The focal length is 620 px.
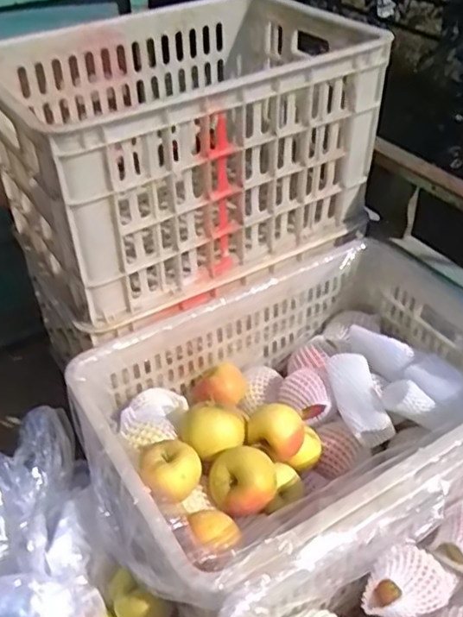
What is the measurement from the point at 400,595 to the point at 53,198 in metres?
0.567

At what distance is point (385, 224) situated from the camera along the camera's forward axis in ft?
3.465

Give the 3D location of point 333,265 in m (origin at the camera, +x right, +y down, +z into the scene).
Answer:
(0.155, -0.066, 0.940)

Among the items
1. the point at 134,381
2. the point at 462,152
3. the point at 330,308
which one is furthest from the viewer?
the point at 462,152

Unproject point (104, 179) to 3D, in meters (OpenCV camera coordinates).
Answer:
(-0.144, -0.147, 0.698)

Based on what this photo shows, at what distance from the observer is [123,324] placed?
32.87 inches

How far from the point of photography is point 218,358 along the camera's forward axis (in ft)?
3.006

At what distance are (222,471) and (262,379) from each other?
10.16 inches

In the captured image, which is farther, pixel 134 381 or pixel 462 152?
pixel 462 152

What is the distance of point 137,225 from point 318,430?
372 millimetres

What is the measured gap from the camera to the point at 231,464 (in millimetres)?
691

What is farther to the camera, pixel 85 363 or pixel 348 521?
pixel 85 363

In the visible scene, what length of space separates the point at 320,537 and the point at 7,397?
71.6 centimetres

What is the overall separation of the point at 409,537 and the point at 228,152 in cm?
50.2

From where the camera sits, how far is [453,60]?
7.497 feet

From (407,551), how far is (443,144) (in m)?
1.805

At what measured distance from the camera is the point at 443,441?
0.682 meters

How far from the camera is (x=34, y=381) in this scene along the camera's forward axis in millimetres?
1131

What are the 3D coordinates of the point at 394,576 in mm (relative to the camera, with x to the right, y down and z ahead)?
(166, 273, 636)

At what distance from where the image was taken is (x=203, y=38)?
3.316 ft

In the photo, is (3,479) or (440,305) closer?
(3,479)

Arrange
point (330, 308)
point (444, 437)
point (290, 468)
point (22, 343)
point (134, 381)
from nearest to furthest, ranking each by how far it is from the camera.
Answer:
point (444, 437)
point (290, 468)
point (134, 381)
point (330, 308)
point (22, 343)

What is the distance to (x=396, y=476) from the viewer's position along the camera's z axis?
65.2 centimetres
